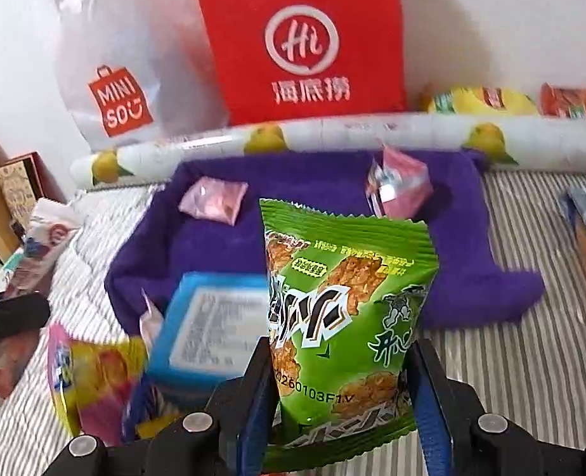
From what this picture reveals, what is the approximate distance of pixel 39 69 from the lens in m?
0.607

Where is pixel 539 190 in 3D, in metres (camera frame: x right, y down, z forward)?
(0.274, -0.056, 0.373)

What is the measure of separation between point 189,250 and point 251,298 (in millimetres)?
162

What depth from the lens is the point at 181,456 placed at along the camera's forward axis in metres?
0.067

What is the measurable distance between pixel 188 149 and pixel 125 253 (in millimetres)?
167

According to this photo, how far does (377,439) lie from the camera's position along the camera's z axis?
10.4 centimetres

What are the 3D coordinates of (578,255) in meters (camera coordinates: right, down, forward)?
(0.264, 0.015, 0.293)

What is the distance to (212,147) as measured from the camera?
457mm

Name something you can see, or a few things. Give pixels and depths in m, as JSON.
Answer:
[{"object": "roll", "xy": [399, 134], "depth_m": 0.399}, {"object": "box", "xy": [210, 320], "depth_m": 0.249}, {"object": "purple towel", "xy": [306, 180], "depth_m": 0.438}, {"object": "red paper bag", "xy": [305, 26], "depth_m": 0.386}, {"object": "white shopping bag", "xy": [115, 73], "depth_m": 0.436}]

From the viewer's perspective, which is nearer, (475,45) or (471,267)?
(471,267)

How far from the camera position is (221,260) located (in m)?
0.376

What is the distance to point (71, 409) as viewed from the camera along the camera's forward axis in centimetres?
22.3

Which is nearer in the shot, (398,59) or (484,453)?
(484,453)

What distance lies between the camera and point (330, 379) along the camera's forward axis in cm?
9.0

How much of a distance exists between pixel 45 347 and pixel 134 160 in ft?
0.873

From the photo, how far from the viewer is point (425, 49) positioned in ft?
1.579

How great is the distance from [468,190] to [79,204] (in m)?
0.535
